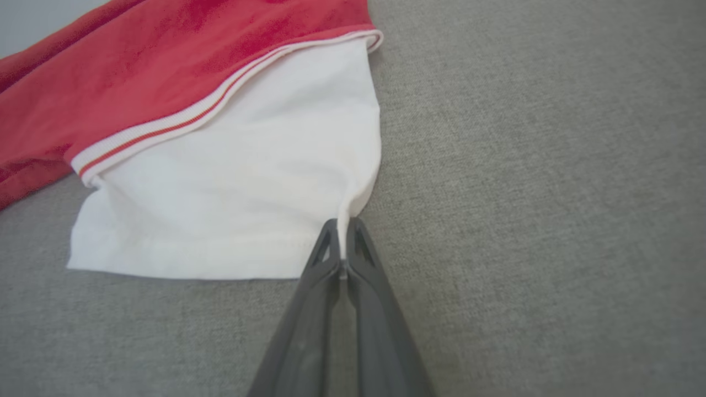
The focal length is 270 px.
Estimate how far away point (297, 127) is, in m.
0.129
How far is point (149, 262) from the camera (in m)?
0.114
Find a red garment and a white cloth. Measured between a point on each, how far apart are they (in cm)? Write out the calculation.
Red garment: pixel (148, 53), depth ~ 17.2 cm
White cloth: pixel (212, 208), depth ~ 11.8 cm
Gap in the image plane ~ 13.1 cm
Depth gap = 17.2 - 11.8 = 5.4 cm
Total distance = sqrt(gap in the image plane**2 + depth gap**2) = sqrt(13.1**2 + 5.4**2) = 14.2 cm
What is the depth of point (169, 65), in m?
0.161
